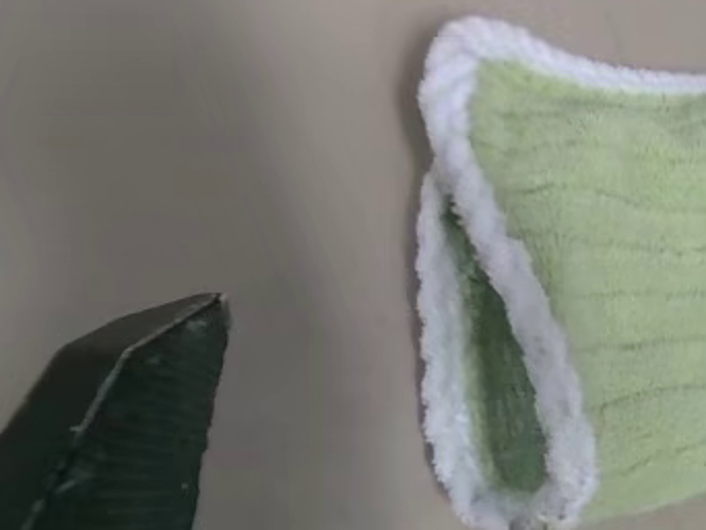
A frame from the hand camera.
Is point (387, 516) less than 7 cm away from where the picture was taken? no
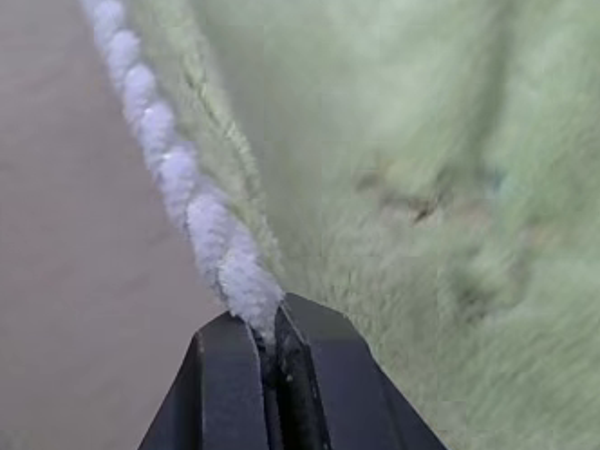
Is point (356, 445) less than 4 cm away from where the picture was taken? no
